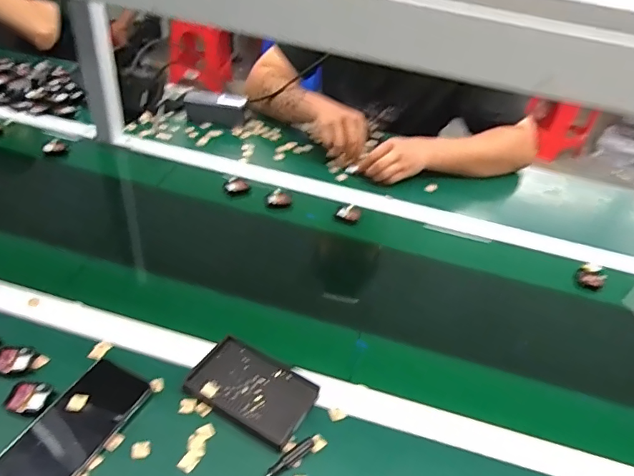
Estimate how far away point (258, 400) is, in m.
0.533
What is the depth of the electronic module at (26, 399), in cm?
50.7
